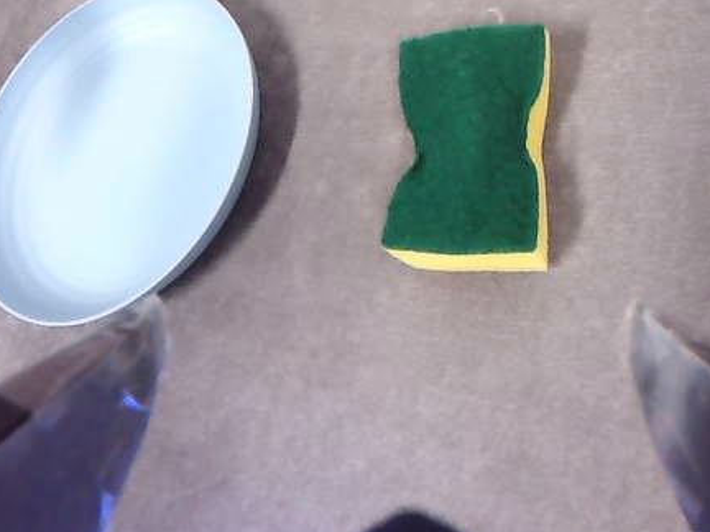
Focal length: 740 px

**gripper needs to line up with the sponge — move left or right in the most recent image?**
right

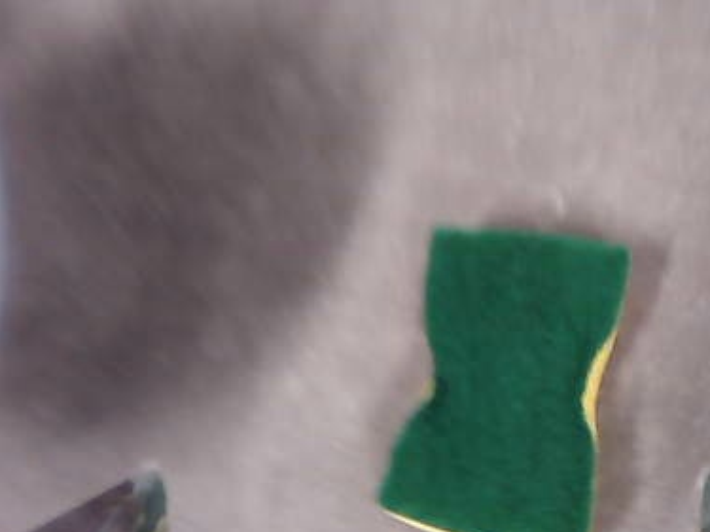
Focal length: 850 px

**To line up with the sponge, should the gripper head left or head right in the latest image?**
right

